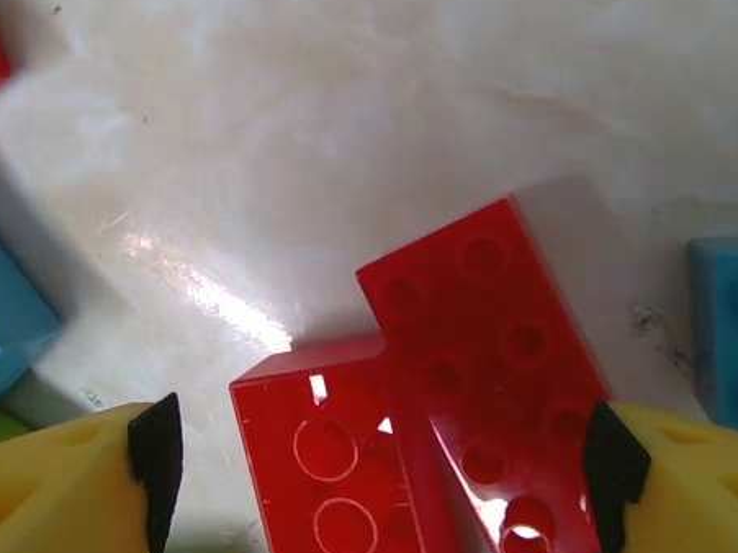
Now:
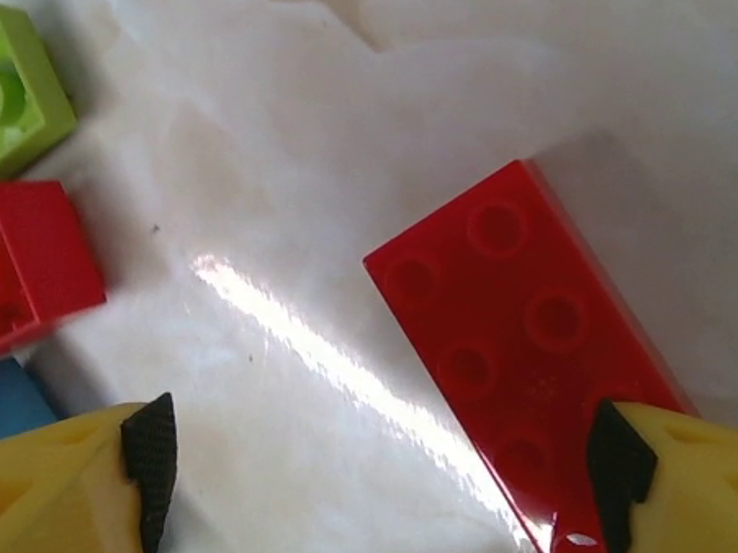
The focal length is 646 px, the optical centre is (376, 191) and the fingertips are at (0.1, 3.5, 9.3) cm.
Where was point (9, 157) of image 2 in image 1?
out of view
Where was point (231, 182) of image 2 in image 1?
out of view
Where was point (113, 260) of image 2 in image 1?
[16, 43]
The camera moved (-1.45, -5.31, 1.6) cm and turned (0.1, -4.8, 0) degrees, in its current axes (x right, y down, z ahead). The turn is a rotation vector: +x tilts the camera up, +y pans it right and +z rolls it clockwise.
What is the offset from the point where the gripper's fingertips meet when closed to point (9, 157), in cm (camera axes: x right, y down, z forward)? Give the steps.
In image 1: out of view, so can't triangulate
Estimated depth ≈ 14.6 cm
Right of the camera = (x − centre x) × depth / focal length = (9 − 376) × 14.6 / 646 = -8.3 cm
Down from the camera = (y − centre y) × depth / focal length = (157 − 191) × 14.6 / 646 = -0.8 cm
Offset = (right, down, depth) − fingertips = (-8.3, -0.8, 14.6) − (0.1, 3.5, 9.3) = (-8.4, -4.3, 5.3) cm
Between the fingers? no
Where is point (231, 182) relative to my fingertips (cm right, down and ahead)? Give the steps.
In image 1: out of view, so can't triangulate
Estimated depth ≈ 14.0 cm
Right of the camera = (x − centre x) × depth / focal length = (231 − 376) × 14.0 / 646 = -3.1 cm
Down from the camera = (y − centre y) × depth / focal length = (182 − 191) × 14.0 / 646 = -0.2 cm
Offset = (right, down, depth) − fingertips = (-3.1, -0.2, 14.0) − (0.1, 3.5, 9.3) = (-3.2, -3.7, 4.7) cm
Between the fingers? no
